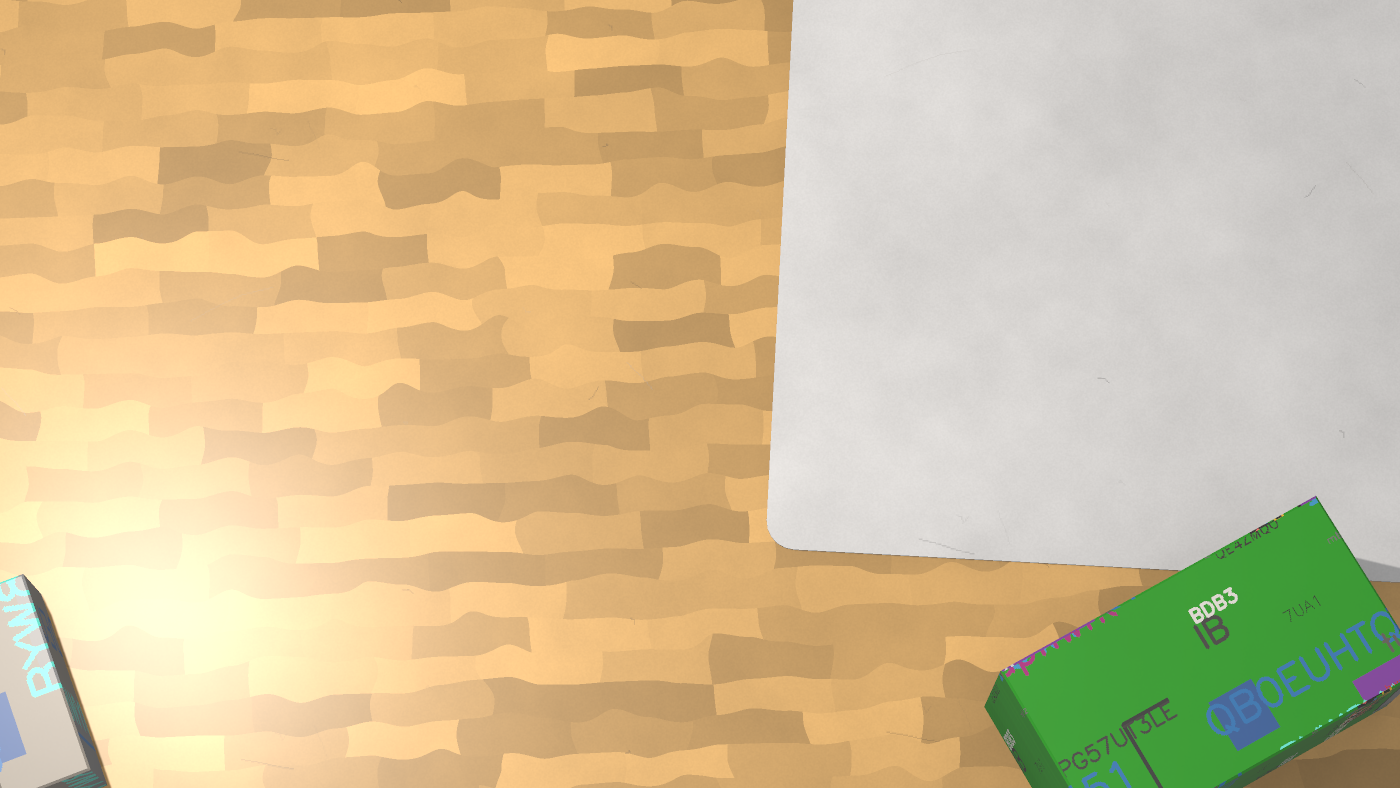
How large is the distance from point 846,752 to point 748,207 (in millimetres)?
207

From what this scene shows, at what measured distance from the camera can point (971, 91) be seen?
1.230m

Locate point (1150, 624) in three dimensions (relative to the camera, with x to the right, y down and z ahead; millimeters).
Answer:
(152, 78, 1106)

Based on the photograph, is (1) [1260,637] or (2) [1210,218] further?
(2) [1210,218]

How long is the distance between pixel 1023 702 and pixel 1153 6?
29.4 cm

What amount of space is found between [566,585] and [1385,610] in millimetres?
289

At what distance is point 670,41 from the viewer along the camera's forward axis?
1.237 meters

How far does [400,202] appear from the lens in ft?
3.999

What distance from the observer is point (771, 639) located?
1.173 meters

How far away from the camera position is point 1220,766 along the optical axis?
109.3 cm

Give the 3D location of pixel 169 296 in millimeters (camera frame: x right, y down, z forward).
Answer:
(-196, -36, 1209)

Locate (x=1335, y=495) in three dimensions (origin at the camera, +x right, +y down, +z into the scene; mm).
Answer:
(230, 37, 1187)

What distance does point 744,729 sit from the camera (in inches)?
45.84

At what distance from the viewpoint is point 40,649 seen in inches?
44.77

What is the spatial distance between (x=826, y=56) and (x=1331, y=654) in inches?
11.84

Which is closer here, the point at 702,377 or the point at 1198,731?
the point at 1198,731

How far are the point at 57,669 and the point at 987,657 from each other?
0.328 meters

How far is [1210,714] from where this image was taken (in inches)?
43.21

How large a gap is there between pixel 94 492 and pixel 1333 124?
47.8 centimetres

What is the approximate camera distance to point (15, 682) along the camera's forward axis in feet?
3.721
